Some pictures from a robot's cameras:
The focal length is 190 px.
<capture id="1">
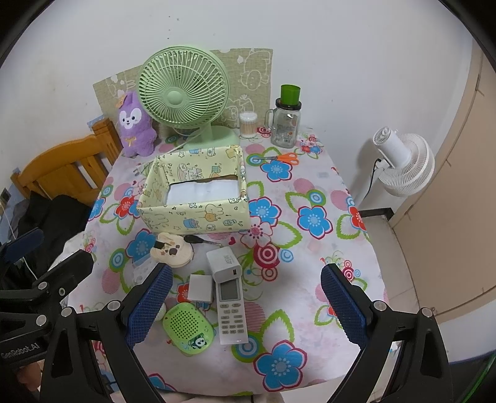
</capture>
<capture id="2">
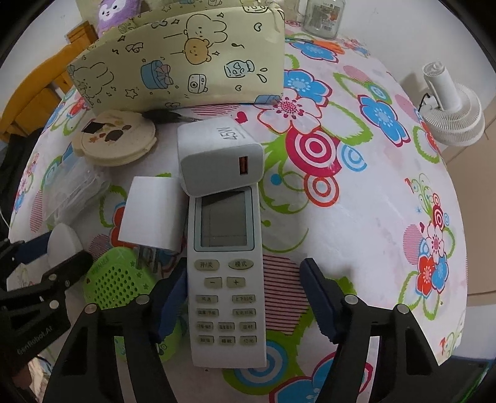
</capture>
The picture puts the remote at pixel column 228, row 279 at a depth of 3.9 inches.
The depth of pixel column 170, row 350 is 3.7 inches.
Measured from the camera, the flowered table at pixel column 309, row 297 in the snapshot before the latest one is 11.6 inches away.
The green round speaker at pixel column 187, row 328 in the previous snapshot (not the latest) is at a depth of 10.2 inches.
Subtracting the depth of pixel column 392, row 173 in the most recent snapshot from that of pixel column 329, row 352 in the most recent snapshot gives -1.7 inches.
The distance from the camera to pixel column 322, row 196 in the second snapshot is 5.3 inches.
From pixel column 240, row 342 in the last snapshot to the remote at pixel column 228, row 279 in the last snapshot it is 1.5 inches.
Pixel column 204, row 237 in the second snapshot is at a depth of 4.2 inches.
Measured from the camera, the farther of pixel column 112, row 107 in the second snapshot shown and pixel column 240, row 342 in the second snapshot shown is pixel column 112, row 107 in the second snapshot shown.
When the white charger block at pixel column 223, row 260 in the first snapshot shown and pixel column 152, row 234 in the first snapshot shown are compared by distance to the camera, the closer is the white charger block at pixel column 223, row 260 in the first snapshot shown.
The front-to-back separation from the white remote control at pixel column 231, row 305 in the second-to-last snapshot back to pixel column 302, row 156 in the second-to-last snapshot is 9.4 inches.
